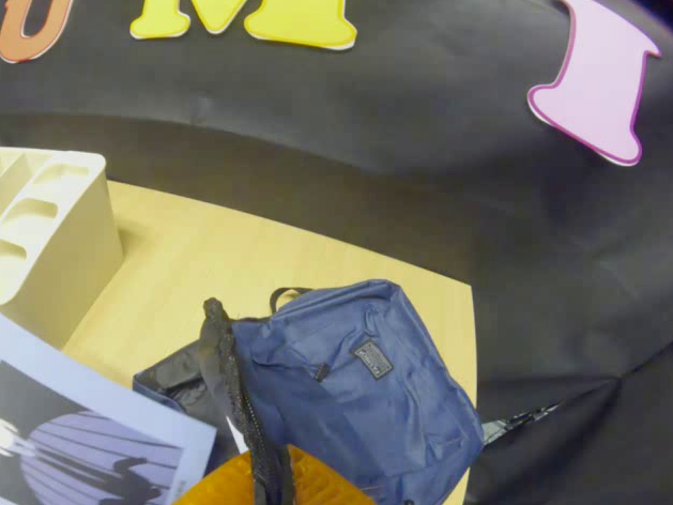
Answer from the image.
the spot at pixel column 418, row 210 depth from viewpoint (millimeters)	481
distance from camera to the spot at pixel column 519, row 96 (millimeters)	319
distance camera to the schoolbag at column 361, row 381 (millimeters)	342
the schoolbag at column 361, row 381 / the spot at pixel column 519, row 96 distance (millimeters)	420
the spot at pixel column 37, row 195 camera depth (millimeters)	293
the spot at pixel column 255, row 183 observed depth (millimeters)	512
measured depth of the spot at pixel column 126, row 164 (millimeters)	504
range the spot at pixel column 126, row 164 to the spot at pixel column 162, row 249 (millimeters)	209
